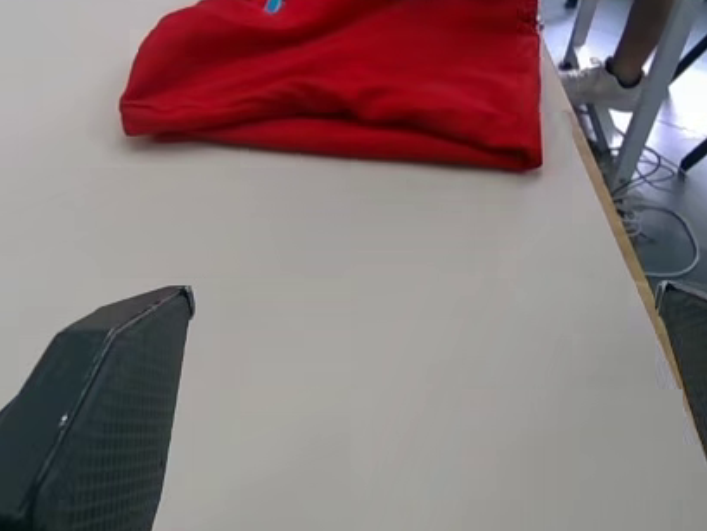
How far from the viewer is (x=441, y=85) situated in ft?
1.169

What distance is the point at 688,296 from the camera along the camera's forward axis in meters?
0.094

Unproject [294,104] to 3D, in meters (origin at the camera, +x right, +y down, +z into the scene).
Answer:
(-0.030, -0.080, 0.337)

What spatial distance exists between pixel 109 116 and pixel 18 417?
30.7 cm

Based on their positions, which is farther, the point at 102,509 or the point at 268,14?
the point at 268,14

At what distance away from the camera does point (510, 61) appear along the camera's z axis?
38.9 cm

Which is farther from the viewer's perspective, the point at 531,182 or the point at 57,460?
the point at 531,182

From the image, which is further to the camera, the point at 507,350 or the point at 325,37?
the point at 325,37

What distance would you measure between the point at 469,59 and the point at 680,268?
992mm

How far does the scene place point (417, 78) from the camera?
0.362 meters

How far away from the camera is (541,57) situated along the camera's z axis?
42.3 centimetres

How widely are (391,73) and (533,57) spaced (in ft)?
0.301

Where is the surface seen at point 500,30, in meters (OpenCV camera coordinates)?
(0.088, -0.142, 0.408)

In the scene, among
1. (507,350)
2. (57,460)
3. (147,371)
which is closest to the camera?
(57,460)

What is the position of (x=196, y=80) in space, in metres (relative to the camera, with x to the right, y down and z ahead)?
(-0.083, -0.097, 0.354)

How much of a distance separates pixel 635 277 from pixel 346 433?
143mm

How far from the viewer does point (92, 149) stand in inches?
12.58

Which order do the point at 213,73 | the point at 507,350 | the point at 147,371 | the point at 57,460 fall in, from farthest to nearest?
the point at 213,73 → the point at 507,350 → the point at 147,371 → the point at 57,460

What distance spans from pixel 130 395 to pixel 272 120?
10.79 inches

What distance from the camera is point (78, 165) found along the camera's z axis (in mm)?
310

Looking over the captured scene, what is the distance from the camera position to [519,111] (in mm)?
343

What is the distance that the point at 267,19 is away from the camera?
37.3cm
